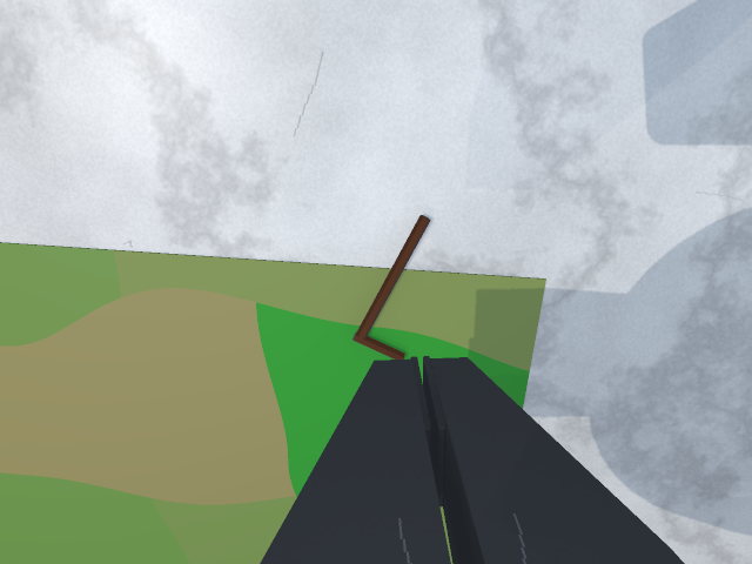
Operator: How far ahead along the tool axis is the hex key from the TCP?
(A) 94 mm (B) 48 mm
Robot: (B)
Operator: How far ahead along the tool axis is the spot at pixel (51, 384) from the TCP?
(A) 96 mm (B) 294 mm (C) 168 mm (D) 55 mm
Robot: (D)
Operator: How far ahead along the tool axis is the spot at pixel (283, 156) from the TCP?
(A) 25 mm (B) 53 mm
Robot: (B)
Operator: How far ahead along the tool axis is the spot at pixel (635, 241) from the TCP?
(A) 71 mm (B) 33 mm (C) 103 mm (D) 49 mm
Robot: (D)
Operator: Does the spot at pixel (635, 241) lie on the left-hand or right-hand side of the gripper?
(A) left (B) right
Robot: (B)
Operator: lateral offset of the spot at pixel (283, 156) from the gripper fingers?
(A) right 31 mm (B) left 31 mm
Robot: (B)
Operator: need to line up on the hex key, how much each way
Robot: Left 4 mm / up 2 mm
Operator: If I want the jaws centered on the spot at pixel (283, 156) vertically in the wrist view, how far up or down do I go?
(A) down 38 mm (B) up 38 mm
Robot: (B)
